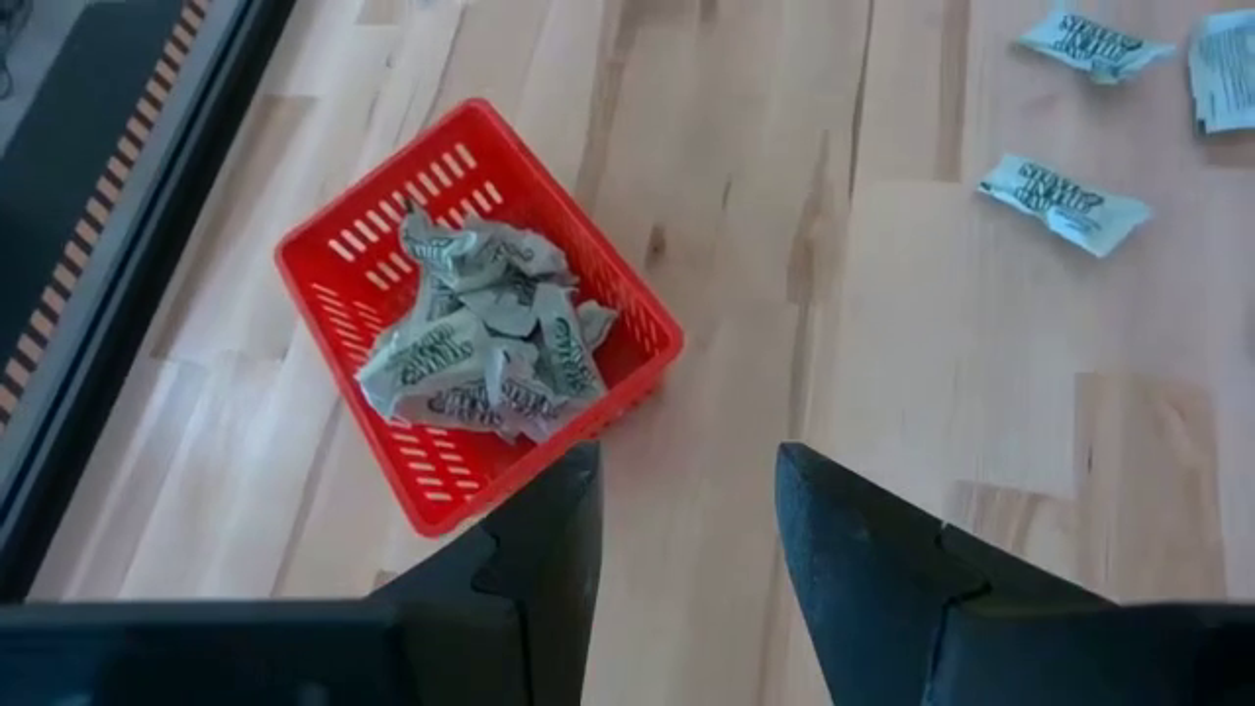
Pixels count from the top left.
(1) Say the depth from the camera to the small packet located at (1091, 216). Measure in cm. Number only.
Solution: 24.2
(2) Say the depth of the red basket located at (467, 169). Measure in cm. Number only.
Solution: 28.9
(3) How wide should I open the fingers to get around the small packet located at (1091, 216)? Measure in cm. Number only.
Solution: 2.2
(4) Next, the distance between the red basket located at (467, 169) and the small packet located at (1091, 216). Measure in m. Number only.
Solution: 0.258
